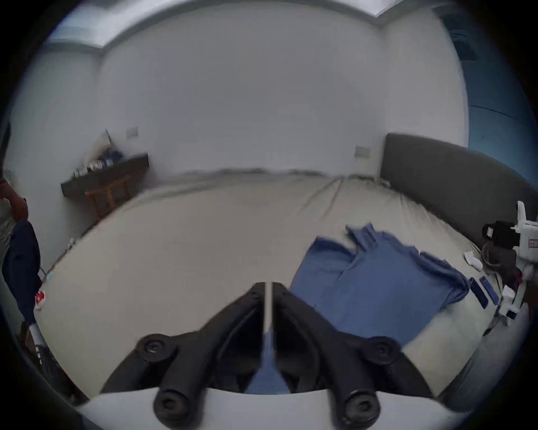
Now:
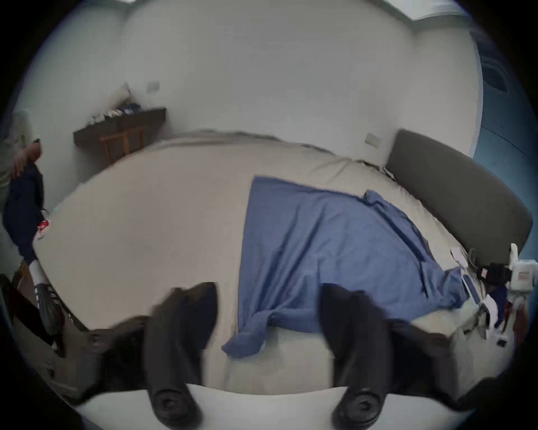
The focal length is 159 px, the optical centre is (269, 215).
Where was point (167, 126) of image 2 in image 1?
[151, 172]
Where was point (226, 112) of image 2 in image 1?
[207, 151]
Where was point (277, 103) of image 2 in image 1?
[257, 133]
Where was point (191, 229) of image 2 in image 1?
[175, 320]
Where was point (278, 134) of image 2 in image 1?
[265, 165]
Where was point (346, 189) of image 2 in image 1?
[345, 223]
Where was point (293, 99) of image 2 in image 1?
[273, 126]
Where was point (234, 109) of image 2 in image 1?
[215, 146]
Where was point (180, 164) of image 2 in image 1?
[160, 225]
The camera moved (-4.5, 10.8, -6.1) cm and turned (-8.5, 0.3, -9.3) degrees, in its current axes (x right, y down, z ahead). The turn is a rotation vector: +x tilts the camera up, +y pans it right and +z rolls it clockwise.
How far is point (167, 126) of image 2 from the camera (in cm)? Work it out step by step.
Match in image 1: (151, 172)
Lens distortion: too large to triangulate
Depth ≈ 120.4 cm
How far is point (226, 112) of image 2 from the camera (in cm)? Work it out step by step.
Match in image 1: (207, 151)
Lens distortion: too large to triangulate
Depth ≈ 116.4 cm
